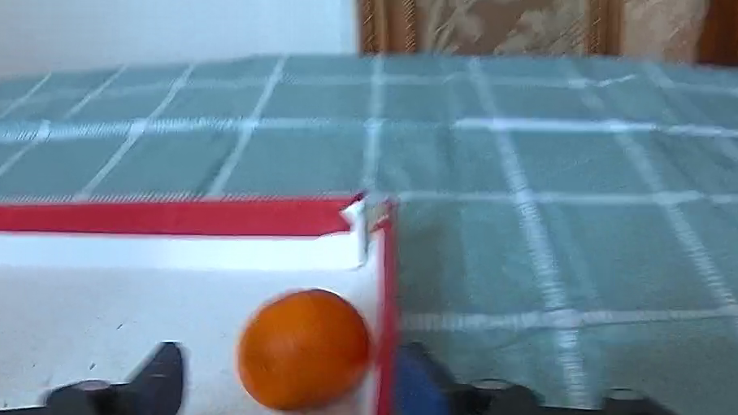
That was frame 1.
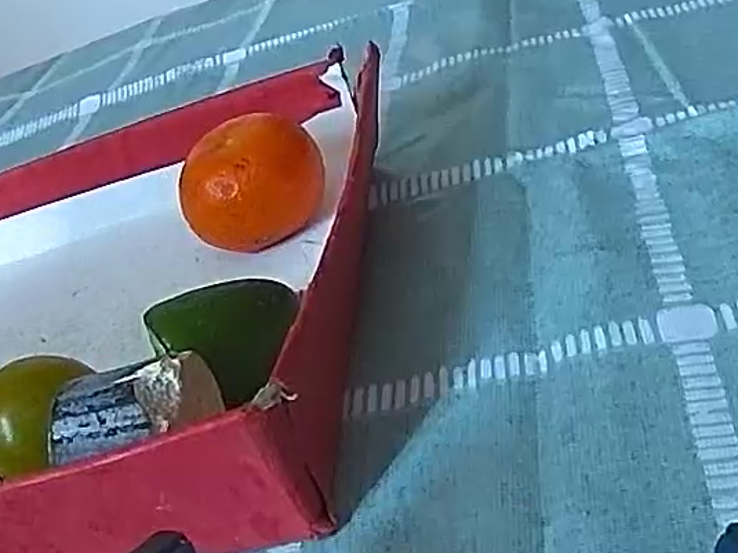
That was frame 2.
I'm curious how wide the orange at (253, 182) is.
4.8 centimeters
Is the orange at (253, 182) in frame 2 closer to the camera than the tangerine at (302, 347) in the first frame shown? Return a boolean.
False
